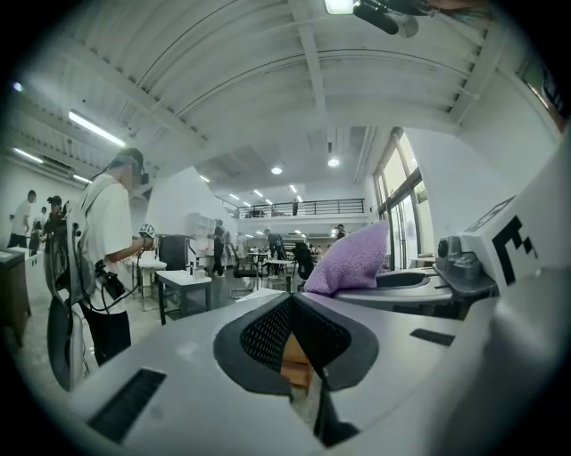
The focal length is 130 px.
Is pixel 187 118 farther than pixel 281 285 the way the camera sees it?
No

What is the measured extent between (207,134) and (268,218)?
14.630ft

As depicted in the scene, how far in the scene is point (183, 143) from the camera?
5.764 feet

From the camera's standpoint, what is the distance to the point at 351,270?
0.113 meters

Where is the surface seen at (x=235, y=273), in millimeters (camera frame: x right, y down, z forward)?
(-913, 796, 2154)

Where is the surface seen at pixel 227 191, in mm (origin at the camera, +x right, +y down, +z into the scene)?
(-2811, -1682, 5757)

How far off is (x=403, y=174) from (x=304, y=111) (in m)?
3.532

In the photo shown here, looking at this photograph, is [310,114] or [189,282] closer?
[189,282]

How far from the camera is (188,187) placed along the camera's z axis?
3.546 meters

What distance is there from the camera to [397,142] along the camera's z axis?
293.4 centimetres

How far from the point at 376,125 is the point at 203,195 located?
4.998 m

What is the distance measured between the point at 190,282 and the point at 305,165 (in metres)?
5.510

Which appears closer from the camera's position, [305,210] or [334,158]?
[334,158]

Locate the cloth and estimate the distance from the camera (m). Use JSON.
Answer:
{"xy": [352, 261], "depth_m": 0.115}

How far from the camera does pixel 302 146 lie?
463.6 centimetres

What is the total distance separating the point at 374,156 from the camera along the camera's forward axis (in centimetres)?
426.6

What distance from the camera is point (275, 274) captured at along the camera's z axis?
3939mm

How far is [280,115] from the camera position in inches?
55.69
